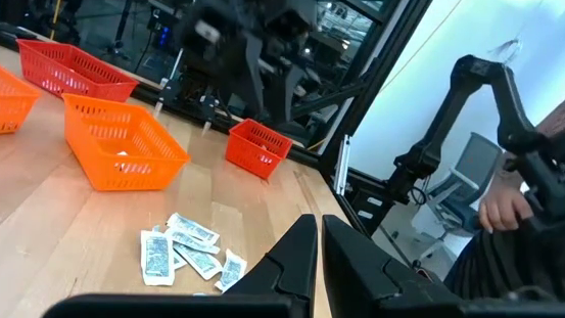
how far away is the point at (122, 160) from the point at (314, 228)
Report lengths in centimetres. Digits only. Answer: 33.5
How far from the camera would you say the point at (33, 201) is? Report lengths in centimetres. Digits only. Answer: 31.9
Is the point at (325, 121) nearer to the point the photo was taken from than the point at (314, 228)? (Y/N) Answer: N
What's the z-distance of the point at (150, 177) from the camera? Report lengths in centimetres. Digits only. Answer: 41.1
